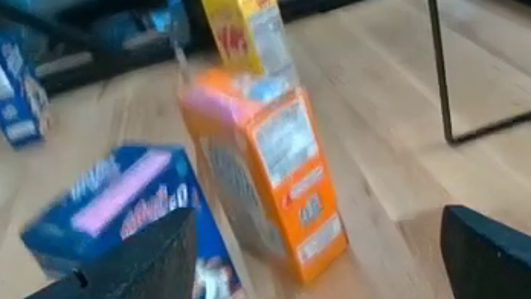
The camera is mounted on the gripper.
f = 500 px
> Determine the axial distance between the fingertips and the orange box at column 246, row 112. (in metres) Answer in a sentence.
To be level with the orange box at column 246, row 112, the gripper must still advance 0.146 m.
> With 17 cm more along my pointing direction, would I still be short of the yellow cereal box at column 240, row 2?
yes
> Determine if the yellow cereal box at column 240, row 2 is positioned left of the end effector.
yes
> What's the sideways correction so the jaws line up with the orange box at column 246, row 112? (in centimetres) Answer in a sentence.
The sideways correction needed to align the end effector with the orange box at column 246, row 112 is 2.7 cm to the left.
